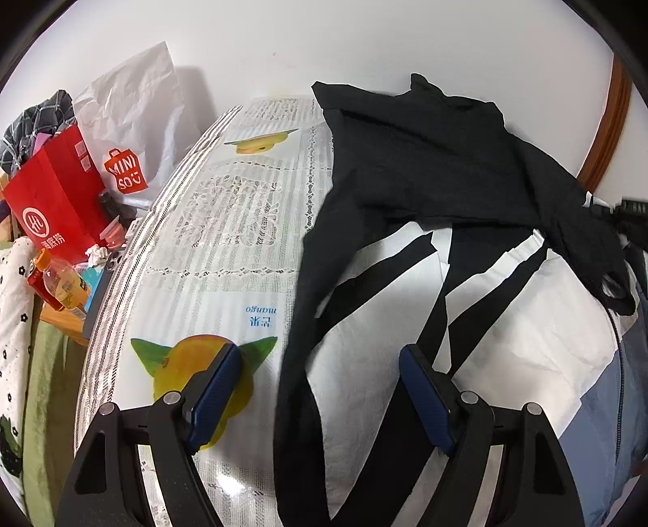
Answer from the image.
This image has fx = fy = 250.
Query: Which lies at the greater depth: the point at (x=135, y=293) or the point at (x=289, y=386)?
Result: the point at (x=135, y=293)
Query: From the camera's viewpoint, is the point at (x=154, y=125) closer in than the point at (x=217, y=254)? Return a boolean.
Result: false
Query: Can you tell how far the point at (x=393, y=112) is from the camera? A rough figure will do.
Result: ~25 cm
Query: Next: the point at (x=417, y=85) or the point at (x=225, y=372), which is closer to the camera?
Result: the point at (x=225, y=372)
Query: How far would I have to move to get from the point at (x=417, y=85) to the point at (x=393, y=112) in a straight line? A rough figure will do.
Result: ~17 cm
